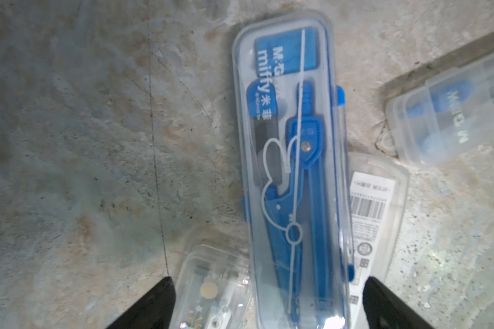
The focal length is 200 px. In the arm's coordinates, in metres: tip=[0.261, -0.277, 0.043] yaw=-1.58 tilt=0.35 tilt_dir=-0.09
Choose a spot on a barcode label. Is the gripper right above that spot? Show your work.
Barcode label: pixel (372, 211)
Going straight down, the gripper lands at: (268, 271)
Error right in the image ≈ 0.058 m
Error up in the image ≈ 0.028 m
Image right, in the arm's axes = (cos(yaw), sin(yaw)) = (cos(-1.58), sin(-1.58)) = (-0.009, -1.000)
Image up, in the arm's axes = (-sin(yaw), cos(yaw)) = (1.000, -0.009)
Move = error right * image right + error up * image up = 0.058 * (-0.009, -1.000) + 0.028 * (1.000, -0.009) = (0.027, -0.058) m
Goal = tip + move = (0.261, -0.277) + (0.027, -0.058) = (0.288, -0.335) m
Distance to move = sqrt(0.027^2 + (-0.058)^2) = 0.064 m
Lined up (within 0.02 m)? 0.064 >= 0.02, so no
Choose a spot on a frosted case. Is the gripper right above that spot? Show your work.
Frosted case: pixel (467, 114)
Going straight down, the gripper lands at: (268, 271)
Error right in the image ≈ 0.106 m
Error up in the image ≈ 0.077 m
Image right, in the arm's axes = (cos(yaw), sin(yaw)) = (cos(-1.58), sin(-1.58)) = (-0.009, -1.000)
Image up, in the arm's axes = (-sin(yaw), cos(yaw)) = (1.000, -0.009)
Move = error right * image right + error up * image up = 0.106 * (-0.009, -1.000) + 0.077 * (1.000, -0.009) = (0.076, -0.107) m
Goal = tip + move = (0.261, -0.277) + (0.076, -0.107) = (0.337, -0.384) m
Distance to move = sqrt(0.076^2 + (-0.107)^2) = 0.131 m
Lined up (within 0.02 m)? 0.131 >= 0.02, so no
